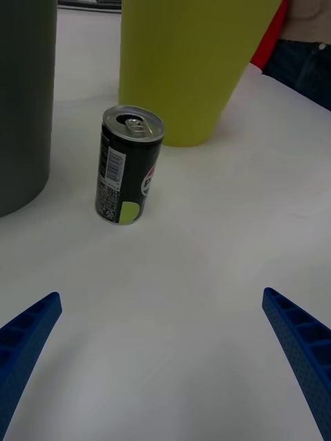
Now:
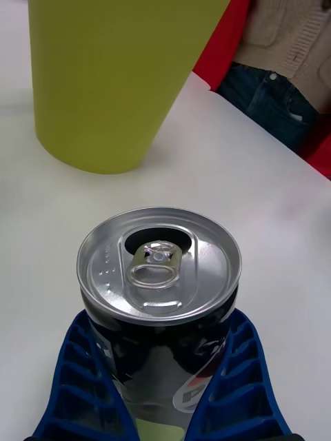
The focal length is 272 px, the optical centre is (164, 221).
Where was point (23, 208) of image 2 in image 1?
hidden
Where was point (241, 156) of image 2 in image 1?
[295, 126]
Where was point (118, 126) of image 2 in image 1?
[190, 99]
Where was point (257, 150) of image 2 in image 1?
[311, 120]
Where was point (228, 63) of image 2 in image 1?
[274, 42]
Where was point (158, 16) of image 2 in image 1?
out of view
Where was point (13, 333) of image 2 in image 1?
[133, 256]
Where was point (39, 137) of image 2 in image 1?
hidden
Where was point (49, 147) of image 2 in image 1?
hidden
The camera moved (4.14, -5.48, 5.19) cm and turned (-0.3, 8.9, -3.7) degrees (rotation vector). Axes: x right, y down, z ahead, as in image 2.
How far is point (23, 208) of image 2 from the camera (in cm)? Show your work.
Match in image 1: hidden, so can't triangulate
Depth by eye ≈ 27.6 cm
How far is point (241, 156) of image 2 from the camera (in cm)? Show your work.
Match in image 1: (295, 126)
Lens distortion: small
Without the rotation = (295, 126) rotated by (0.3, -8.9, 3.7) degrees = (252, 137)
Parallax in y = 137 − 156 = -19 px
Pixels from centre = 137 − 221 = -84 px
Depth = (focal length × move down − pixels from centre × move ahead) / parallax = (272 × (-5.48) − (-84) × 5.19) / (-19) = (-1490.56 − (-435.96)) / (-19) = -1054.6 / (-19) = 55.5 cm
